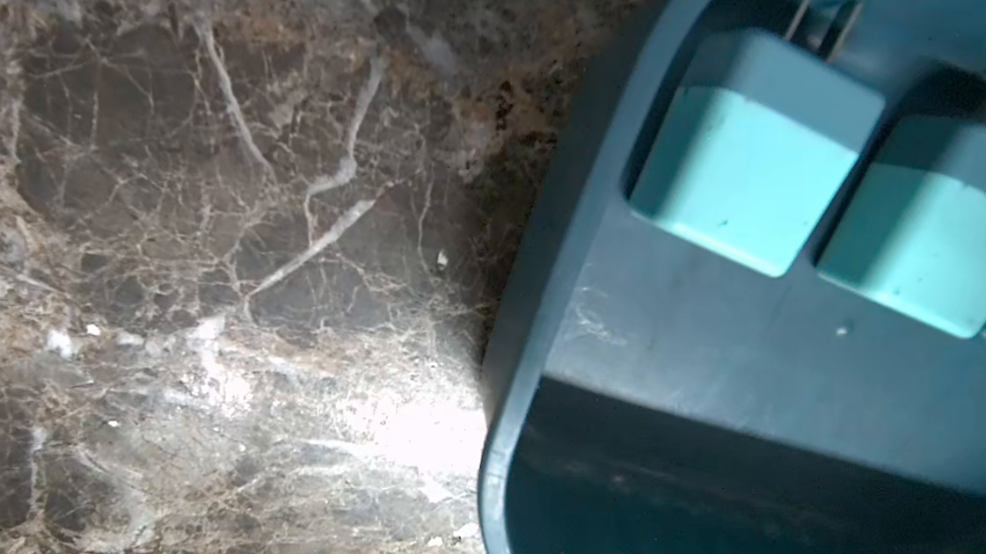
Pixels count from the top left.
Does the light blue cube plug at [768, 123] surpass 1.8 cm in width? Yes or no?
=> yes
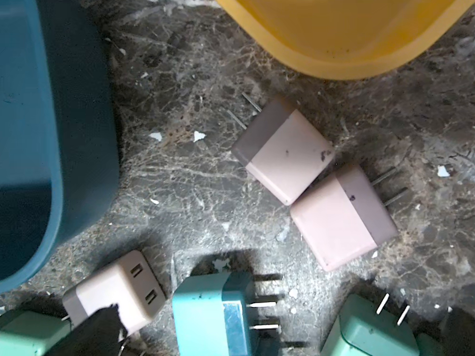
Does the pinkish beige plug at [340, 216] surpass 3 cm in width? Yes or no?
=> yes
